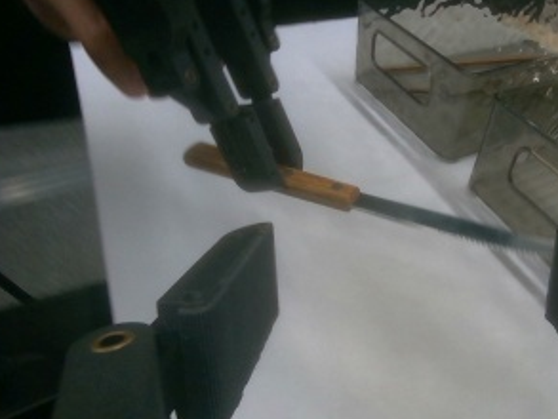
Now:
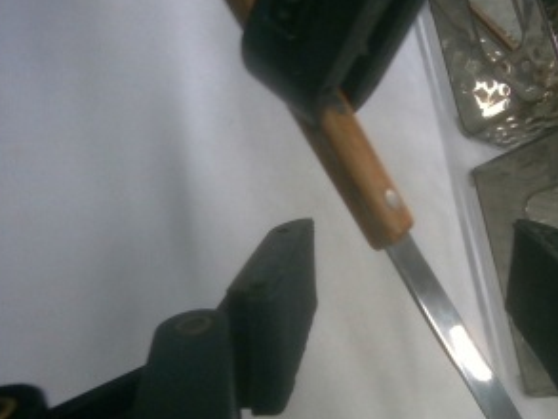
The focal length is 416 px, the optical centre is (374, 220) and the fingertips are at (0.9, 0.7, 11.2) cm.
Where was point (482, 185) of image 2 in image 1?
[482, 190]
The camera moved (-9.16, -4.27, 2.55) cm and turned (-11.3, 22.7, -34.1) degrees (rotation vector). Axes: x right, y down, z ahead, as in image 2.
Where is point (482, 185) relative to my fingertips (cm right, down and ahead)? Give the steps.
Match in image 1: (482, 190)
Lens distortion: small
With the camera's turn undone = (482, 190) rotated by (11.3, -22.7, 34.1) degrees = (346, 129)
Parallax in x = 346 − 482 = -136 px
Pixels from centre = 346 − 374 = -28 px
Depth = (focal length × move right − pixels from centre × move ahead) / parallax = (416 × (-9.16) − (-28) × 2.55) / (-136) = (-3810.56 − (-71.4)) / (-136) = -3739.16 / (-136) = 27.5 cm
Right of the camera = (x − centre x) × depth / focal length = (482 − 374) × 27.5 / 416 = 7.1 cm
Down from the camera = (y − centre y) × depth / focal length = (185 − 220) × 27.5 / 416 = -2.3 cm
From the fingertips = (right, down, depth) − fingertips = (7.1, -2.3, 27.5) − (0.9, 0.7, 11.2) = (6.2, -3.0, 16.3) cm
Is that point where the fingertips would close? no
